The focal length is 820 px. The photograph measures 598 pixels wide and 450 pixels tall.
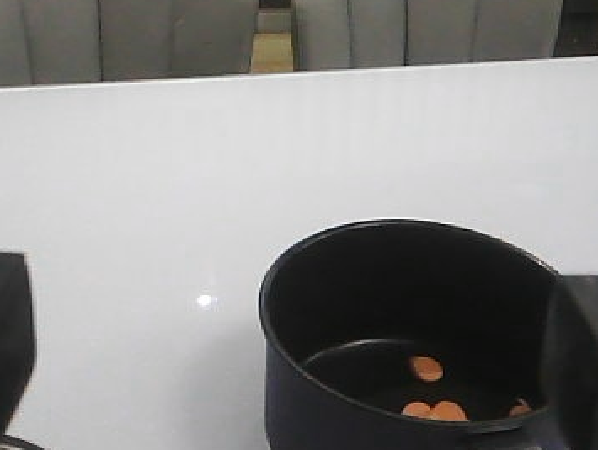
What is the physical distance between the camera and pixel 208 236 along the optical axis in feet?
2.104

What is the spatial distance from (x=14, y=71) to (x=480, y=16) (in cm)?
78.6

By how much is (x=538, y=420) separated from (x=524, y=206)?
0.369 metres

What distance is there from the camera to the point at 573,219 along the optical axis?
69.1 cm

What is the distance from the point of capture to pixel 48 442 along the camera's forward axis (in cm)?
45.7

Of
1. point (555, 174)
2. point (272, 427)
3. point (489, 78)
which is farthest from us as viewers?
point (489, 78)

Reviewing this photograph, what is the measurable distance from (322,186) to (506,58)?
813mm

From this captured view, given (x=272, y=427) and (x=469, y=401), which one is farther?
(x=469, y=401)

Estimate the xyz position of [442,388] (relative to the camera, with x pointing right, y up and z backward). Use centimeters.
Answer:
(8.4, -9.5, -50.2)

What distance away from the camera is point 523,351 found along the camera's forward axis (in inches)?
18.84

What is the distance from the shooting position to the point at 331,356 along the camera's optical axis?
51.9 centimetres

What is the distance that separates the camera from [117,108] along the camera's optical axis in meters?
0.849

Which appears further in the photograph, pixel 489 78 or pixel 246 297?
pixel 489 78

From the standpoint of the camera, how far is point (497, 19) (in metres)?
1.401

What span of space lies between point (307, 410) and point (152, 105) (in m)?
0.532

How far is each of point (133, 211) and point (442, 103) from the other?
0.388m

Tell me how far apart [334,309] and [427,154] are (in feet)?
1.041

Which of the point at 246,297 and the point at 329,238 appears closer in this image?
the point at 329,238

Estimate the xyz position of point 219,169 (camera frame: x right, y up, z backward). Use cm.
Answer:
(-7.1, 5.0, -74.1)

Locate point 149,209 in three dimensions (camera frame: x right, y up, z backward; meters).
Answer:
(-0.122, 0.012, -0.674)

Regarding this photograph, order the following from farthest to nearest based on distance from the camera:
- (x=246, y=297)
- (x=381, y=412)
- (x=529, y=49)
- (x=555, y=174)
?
(x=529, y=49)
(x=555, y=174)
(x=246, y=297)
(x=381, y=412)

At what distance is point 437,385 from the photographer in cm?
50.5

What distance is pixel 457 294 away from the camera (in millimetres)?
497
